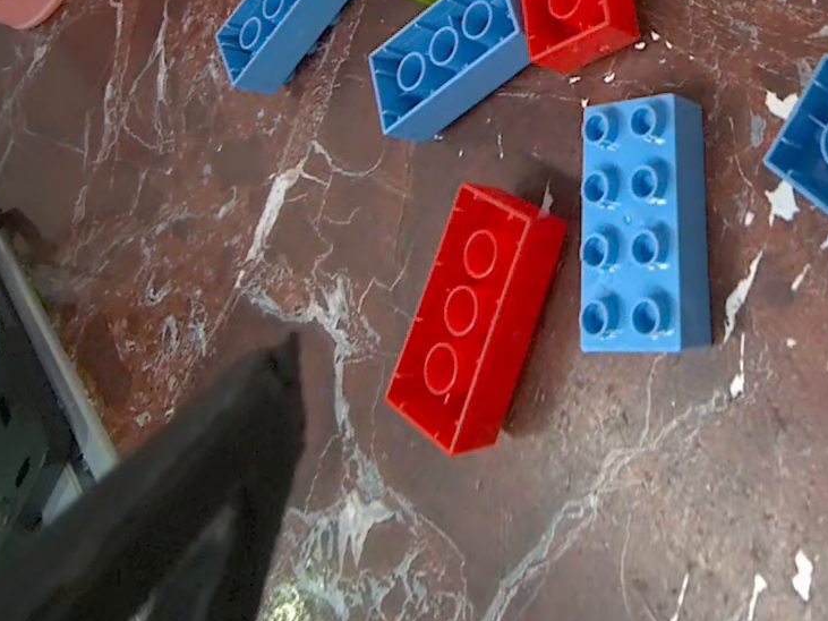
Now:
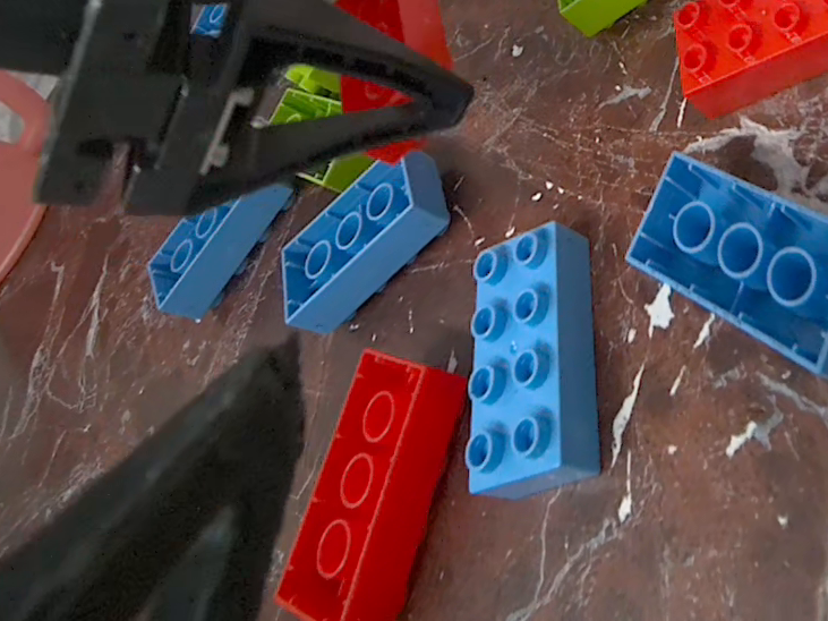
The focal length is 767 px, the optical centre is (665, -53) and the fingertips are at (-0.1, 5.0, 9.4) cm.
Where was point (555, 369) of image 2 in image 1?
[675, 253]
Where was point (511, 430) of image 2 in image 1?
[629, 306]
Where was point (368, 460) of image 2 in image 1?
[472, 293]
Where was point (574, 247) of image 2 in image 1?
[689, 118]
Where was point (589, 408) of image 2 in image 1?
[702, 286]
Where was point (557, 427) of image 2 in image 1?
[677, 312]
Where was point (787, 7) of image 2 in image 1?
out of view
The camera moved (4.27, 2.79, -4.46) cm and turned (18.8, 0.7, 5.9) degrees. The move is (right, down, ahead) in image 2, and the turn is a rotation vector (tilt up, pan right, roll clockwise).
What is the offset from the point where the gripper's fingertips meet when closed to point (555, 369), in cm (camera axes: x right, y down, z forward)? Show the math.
In image 1: (675, 253)
Lens distortion: small
Without the rotation = (675, 253) rotated by (-18.8, -0.7, -5.9) degrees = (720, 599)
Parallax in y = 599 - 369 = 230 px
Pixels from centre = 599 - (-53) = 652 px
Depth = (focal length * move down - pixels from centre * move ahead) / parallax = (767 * 2.79 - 652 * (-4.46)) / 230 = (2139.93 - (-2907.92)) / 230 = 5047.85 / 230 = 21.9 cm
Right of the camera: about -3.1 cm
Down from the camera: about 11.2 cm
From the fingertips = (right, down, depth) - fingertips = (-3.1, 11.2, 21.9) - (-0.1, 5.0, 9.4) = (-3.0, 6.2, 12.5) cm
Between the fingers? no
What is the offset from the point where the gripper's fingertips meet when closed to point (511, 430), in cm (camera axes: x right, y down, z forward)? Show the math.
In image 1: (629, 306)
Lens distortion: small
Without the rotation = (629, 306) rotated by (-18.8, -0.7, -5.9) degrees = (671, 688)
Parallax in y = 688 - 430 = 258 px
Pixels from centre = 688 - (-53) = 741 px
Depth = (focal length * move down - pixels from centre * move ahead) / parallax = (767 * 2.79 - 741 * (-4.46)) / 258 = (2139.93 - (-3304.86)) / 258 = 5444.79 / 258 = 21.1 cm
Right of the camera: about -4.2 cm
Down from the camera: about 12.4 cm
From the fingertips = (right, down, depth) - fingertips = (-4.2, 12.4, 21.1) - (-0.1, 5.0, 9.4) = (-4.1, 7.4, 11.7) cm
Between the fingers? no
